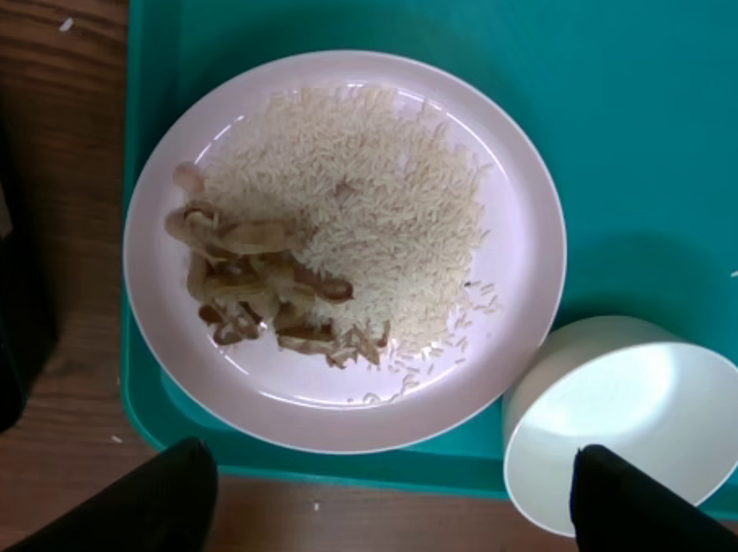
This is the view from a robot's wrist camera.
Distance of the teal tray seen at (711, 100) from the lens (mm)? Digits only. 227
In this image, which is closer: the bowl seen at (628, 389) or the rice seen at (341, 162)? rice
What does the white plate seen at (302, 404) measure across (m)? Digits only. 0.182
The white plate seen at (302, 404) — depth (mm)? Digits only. 265
